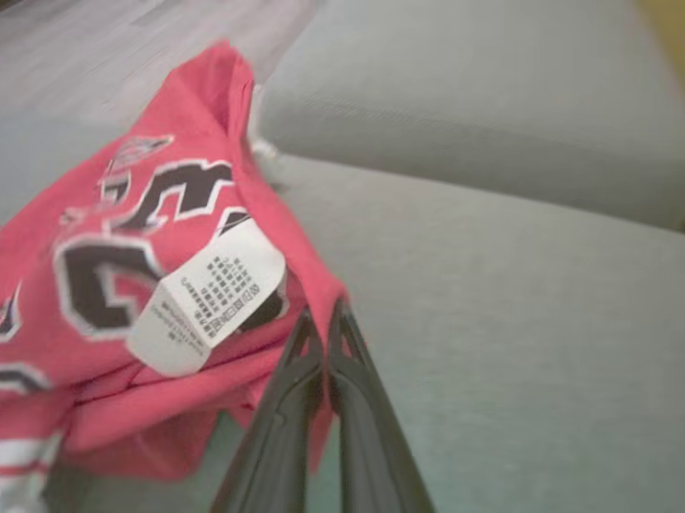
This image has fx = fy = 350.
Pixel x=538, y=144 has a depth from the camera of 0.413 m.
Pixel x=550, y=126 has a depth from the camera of 0.409 m.
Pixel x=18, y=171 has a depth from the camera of 0.283 m.
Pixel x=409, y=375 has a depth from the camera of 0.177 m.
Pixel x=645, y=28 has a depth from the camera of 0.556 m.
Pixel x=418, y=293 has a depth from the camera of 0.211 m.
